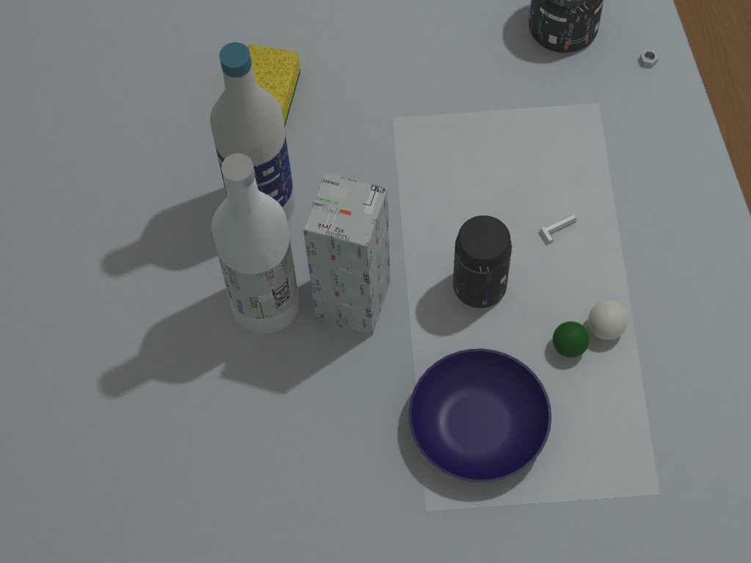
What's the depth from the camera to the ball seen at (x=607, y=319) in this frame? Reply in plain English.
The estimated depth of the ball seen at (x=607, y=319) from the camera is 163cm.
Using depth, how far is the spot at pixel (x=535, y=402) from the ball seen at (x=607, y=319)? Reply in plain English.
A straight line from the spot at pixel (x=535, y=402) to the ball seen at (x=607, y=319) would be 12cm long.
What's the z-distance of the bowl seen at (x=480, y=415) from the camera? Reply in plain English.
From the lens, the bowl seen at (x=480, y=415) is about 163cm away.
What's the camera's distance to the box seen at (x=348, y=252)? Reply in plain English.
The distance between the lens and the box seen at (x=348, y=252) is 151cm.
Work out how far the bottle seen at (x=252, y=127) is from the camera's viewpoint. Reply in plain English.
The z-distance from the camera to the bottle seen at (x=252, y=127) is 155cm.
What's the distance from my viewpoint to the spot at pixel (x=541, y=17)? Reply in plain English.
The spot at pixel (x=541, y=17) lies at roughly 178cm from the camera.
